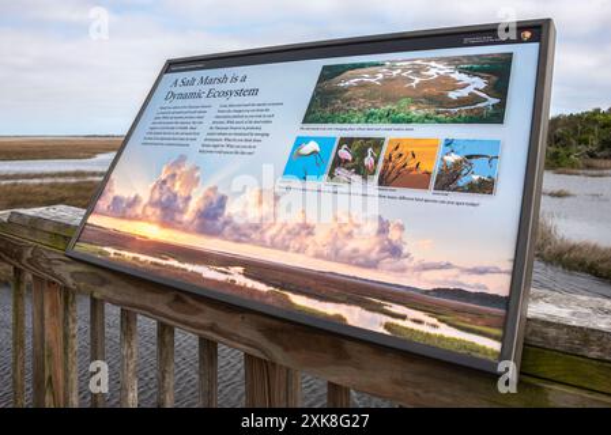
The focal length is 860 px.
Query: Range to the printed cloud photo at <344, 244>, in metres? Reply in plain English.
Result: The printed cloud photo at <344, 244> sits 1.73 m from the camera.
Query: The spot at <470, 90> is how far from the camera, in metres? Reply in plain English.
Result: Looking through the camera, the spot at <470, 90> is about 1.73 m away.
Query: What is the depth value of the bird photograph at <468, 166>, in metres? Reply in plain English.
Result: The picture puts the bird photograph at <468, 166> at a depth of 1.65 m.
